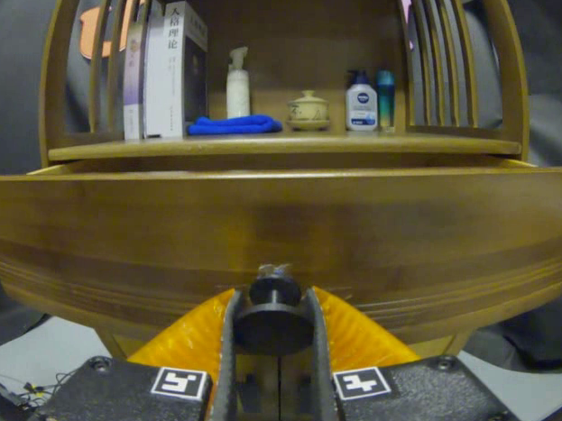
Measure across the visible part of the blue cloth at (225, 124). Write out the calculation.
Real size: about 13.9 cm
Opposite edges: (189, 126), (278, 123)
Size in pixels = sqrt((278 - 189)^2 + (126 - 123)^2) = 89 px
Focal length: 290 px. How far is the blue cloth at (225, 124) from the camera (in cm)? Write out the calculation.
Distance = focal length * real size / size in pixels = 290 * 13.9 / 89 = 45.3 cm
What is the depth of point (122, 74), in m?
0.39
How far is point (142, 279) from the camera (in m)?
0.15
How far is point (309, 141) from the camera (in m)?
0.23
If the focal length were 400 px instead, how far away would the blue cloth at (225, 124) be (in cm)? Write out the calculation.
Distance = focal length * real size / size in pixels = 400 * 13.9 / 89 = 62.5 cm
